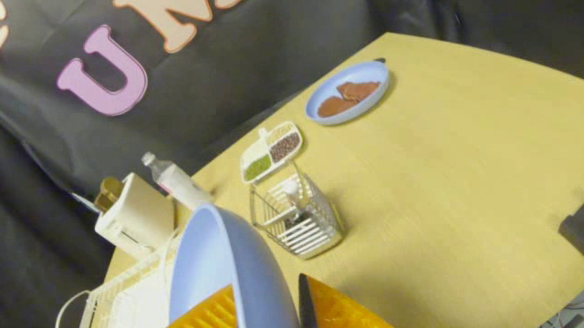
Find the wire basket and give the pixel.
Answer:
[297, 214]

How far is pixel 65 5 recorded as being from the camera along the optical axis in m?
0.613

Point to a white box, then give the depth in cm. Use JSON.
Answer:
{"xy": [136, 213], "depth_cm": 59.2}

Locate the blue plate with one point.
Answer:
(229,278)

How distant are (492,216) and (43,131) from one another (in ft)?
4.220

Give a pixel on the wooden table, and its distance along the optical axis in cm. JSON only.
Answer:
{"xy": [476, 187], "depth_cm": 32.0}

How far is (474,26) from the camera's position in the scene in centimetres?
76.0

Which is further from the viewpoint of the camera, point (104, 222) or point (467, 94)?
point (104, 222)

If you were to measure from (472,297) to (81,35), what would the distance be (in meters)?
1.151

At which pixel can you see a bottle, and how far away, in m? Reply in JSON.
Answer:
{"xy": [174, 179], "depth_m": 0.602}

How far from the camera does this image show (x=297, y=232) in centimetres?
35.2

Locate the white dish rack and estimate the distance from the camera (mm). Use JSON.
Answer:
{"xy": [119, 310], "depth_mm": 513}

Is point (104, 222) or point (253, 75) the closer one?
point (104, 222)

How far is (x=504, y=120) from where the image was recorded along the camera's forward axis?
1.193ft

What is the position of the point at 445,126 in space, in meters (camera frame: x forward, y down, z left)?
(0.431, -0.069, -0.246)

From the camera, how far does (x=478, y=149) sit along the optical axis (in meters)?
0.358

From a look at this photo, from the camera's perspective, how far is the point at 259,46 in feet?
2.736

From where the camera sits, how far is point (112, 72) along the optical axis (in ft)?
2.608

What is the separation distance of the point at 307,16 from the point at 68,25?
30.70 inches

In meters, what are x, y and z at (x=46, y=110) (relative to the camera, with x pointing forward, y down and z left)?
(0.791, -0.221, 0.878)

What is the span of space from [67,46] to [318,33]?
2.708ft

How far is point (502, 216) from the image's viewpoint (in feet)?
0.886

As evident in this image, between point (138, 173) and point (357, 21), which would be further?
point (138, 173)
